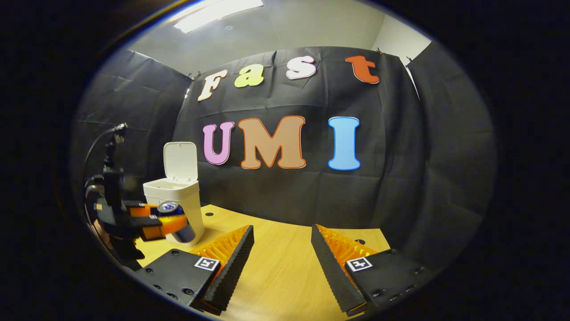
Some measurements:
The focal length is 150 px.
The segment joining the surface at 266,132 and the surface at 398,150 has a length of 668 mm.
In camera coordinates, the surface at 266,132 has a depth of 722 mm.
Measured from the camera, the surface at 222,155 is 825 mm away.
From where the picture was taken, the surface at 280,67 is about 690 mm away.
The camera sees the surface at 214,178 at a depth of 873 mm.
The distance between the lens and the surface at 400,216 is 545 mm.
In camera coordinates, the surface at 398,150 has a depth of 526 mm.
